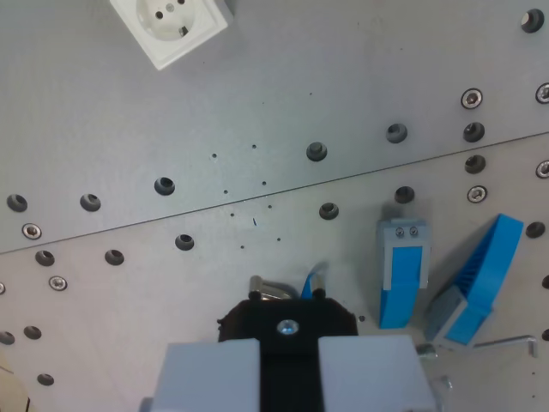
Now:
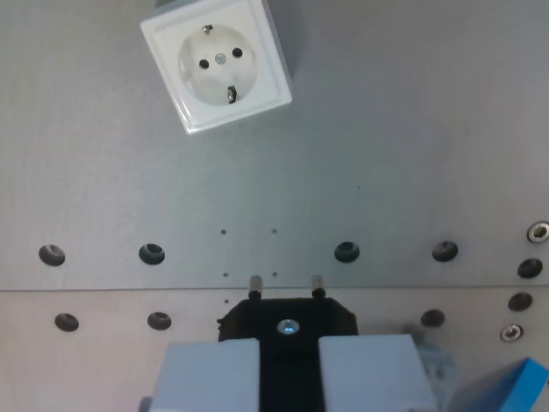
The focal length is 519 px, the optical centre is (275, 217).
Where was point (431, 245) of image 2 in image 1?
[383, 130]
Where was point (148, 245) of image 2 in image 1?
[160, 179]
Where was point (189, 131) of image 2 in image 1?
[158, 68]
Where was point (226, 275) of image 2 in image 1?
[226, 192]
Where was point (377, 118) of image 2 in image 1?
[308, 32]
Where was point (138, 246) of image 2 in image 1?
[152, 182]
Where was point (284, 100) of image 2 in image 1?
[222, 26]
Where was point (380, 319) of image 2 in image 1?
[360, 205]
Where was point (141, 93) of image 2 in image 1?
[124, 55]
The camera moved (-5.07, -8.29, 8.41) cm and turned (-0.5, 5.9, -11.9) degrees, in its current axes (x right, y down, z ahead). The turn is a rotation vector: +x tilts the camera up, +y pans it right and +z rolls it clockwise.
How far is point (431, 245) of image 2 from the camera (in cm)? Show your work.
In image 1: (383, 130)
Lens distortion: small
Corrected for the turn = (383, 130) rotated by (0.5, -5.9, 11.9) degrees = (344, 145)
Shift in y = 145 - 245 = -100 px
Pixels from centre = 145 - 217 = -72 px
Depth = (focal length · move down - pixels from centre · move ahead) / shift = (519 · (-8.29) - (-72) · 8.41) / (-100) = (-4302.51 - (-605.52)) / (-100) = -3696.99 / (-100) = 37.0 cm
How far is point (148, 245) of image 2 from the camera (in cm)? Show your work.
In image 1: (160, 179)
Lens distortion: small
Corrected for the turn = (160, 179) rotated by (0.5, -5.9, 11.9) degrees = (114, 144)
Shift in y = 144 - 245 = -101 px
Pixels from centre = 144 - 217 = -73 px
Depth = (focal length · move down - pixels from centre · move ahead) / shift = (519 · (-8.29) - (-73) · 8.41) / (-101) = (-4302.51 - (-613.93)) / (-101) = -3688.58 / (-101) = 36.5 cm
